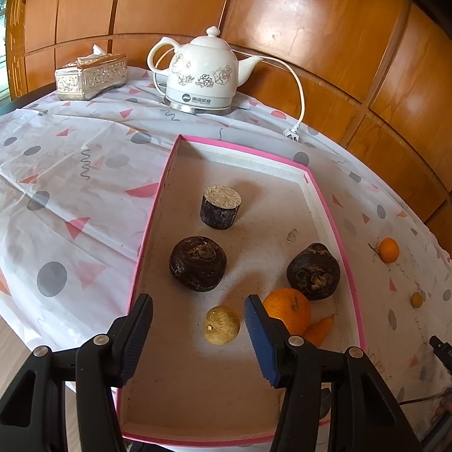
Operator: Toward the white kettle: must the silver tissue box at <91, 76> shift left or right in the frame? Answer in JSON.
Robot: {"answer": "right"}
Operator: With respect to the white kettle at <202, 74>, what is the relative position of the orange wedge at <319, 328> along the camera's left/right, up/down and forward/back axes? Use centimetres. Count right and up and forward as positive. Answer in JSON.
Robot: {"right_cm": 8.6, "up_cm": -37.1, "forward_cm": -16.1}
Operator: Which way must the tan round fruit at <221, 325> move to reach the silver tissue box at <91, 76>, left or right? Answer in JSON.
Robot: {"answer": "left"}
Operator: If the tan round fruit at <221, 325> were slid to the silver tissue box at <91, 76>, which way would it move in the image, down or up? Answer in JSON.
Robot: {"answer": "up"}
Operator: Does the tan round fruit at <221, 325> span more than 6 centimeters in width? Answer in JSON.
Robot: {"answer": false}
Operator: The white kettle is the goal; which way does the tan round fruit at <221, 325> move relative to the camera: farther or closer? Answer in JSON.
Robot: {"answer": "farther"}
